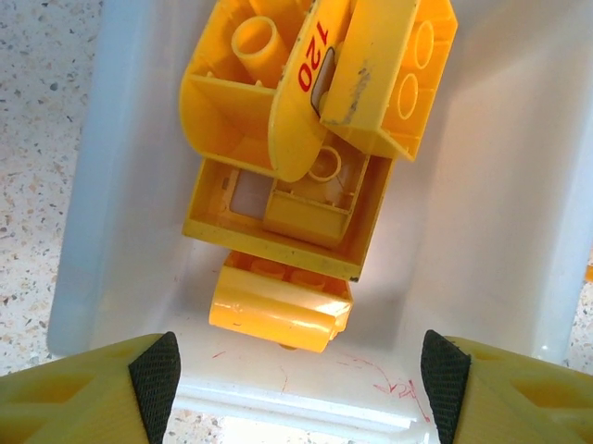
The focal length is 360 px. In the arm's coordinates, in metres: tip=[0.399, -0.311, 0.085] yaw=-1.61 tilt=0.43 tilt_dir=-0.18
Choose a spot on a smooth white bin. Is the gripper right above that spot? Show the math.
Smooth white bin: at (500, 230)
Where the gripper would land: (295, 315)
Offset right in the picture ~ 0.059 m
Offset up in the picture ~ 0.031 m
Picture right, in the arm's axes = (cos(yaw), sin(yaw)) = (cos(-1.61), sin(-1.61)) = (-0.039, -0.999)
Picture up, in the arm's axes = (-sin(yaw), cos(yaw)) = (0.999, -0.039)
Move = offset right * picture right + offset up * picture up = 0.059 * (-0.039, -0.999) + 0.031 * (0.999, -0.039) = (0.029, -0.060) m
Target = tip + move = (0.399, -0.311) + (0.029, -0.060) = (0.428, -0.371) m
Distance to move = sqrt(0.029**2 + (-0.060)**2) = 0.067 m
Lined up (within 0.02 m)? 0.067 >= 0.02, so no
